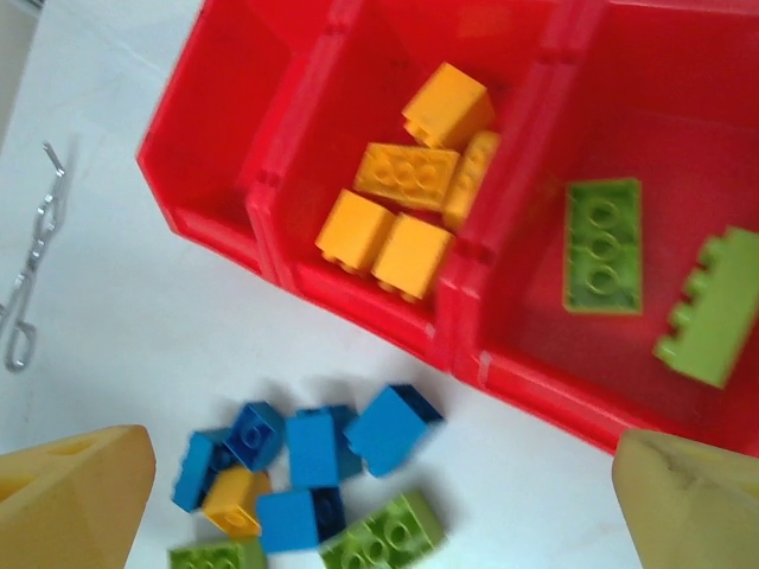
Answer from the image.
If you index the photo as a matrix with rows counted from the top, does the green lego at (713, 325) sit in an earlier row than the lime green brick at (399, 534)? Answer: yes
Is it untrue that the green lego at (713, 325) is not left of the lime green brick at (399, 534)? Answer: no
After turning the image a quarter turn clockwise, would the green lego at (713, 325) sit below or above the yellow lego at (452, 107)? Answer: below
